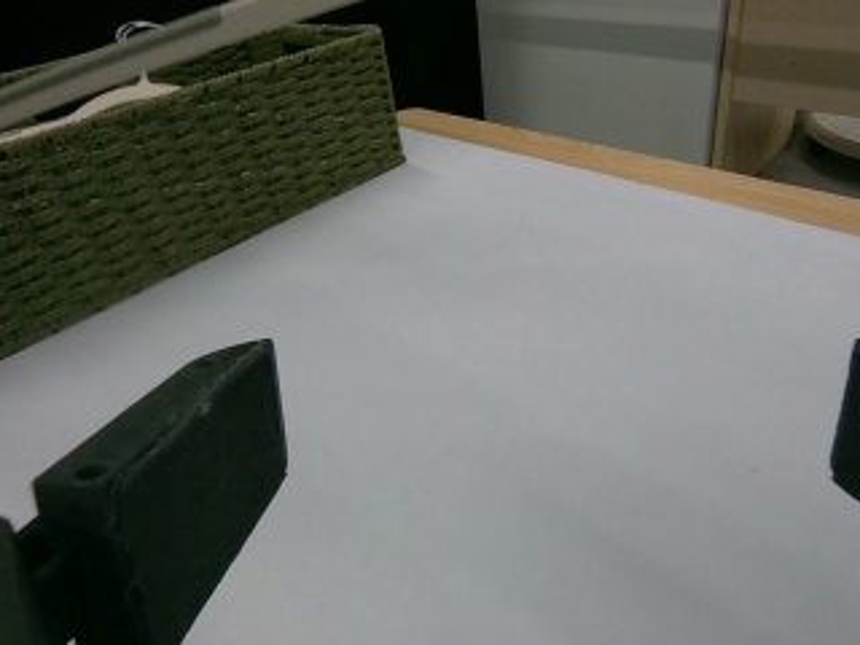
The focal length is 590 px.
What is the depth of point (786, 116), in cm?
179.8
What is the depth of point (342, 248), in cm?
44.5
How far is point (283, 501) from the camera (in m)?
0.266
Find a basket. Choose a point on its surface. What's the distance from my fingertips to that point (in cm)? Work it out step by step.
Where the fingertips would meet: pixel (550, 356), depth ~ 11.2 cm
Basket: pixel (84, 208), depth ~ 38.2 cm
Ahead = object depth - fingertip depth = 38.2 - 11.2 = 27.0 cm
Right of the fingertips ~ -28.5 cm
Down from the fingertips ~ -8.2 cm
Total distance = sqrt(ahead**2 + right**2 + down**2) = sqrt(27.0**2 + (-28.5)**2 + (-8.2)**2) = 40.1 cm
